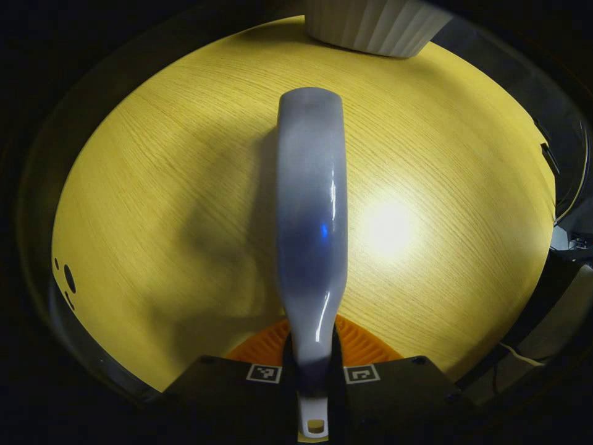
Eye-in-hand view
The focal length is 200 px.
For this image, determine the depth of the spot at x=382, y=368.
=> Approximately 5.9 cm.
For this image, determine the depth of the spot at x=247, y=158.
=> Approximately 15.0 cm.
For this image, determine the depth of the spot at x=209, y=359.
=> Approximately 6.7 cm.
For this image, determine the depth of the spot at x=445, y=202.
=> Approximately 14.7 cm.
